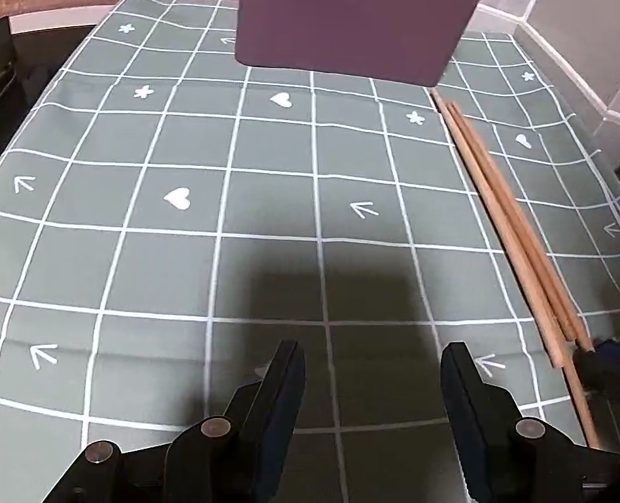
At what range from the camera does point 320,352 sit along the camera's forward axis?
164 mm

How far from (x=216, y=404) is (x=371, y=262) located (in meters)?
0.10

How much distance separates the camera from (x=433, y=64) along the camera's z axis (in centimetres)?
30.2

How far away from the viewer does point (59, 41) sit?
28.2 cm

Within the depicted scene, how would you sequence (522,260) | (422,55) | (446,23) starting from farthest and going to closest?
(422,55), (446,23), (522,260)

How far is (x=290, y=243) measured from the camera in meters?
0.20

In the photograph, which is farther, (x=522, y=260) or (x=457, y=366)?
(x=522, y=260)

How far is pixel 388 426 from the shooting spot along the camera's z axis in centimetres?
14.7

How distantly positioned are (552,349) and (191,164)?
8.67 inches

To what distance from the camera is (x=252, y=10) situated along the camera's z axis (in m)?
0.25

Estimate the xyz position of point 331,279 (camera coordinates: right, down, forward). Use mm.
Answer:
(10, 13, 187)

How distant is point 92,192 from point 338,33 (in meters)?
0.21

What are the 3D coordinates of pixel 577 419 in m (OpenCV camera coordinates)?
(0.129, 0.085, 0.154)

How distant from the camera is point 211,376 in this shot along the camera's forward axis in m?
0.15

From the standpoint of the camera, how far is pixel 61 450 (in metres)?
0.12

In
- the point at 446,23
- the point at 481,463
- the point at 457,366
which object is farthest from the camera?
the point at 446,23

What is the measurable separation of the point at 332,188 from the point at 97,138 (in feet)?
0.50

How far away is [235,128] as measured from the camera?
0.24 m

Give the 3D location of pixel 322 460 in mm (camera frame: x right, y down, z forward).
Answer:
(2, 78, 136)

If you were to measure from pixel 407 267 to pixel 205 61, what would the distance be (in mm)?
229

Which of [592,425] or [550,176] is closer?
[592,425]

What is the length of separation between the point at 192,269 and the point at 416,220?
123 mm

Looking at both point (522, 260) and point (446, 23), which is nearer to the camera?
point (522, 260)
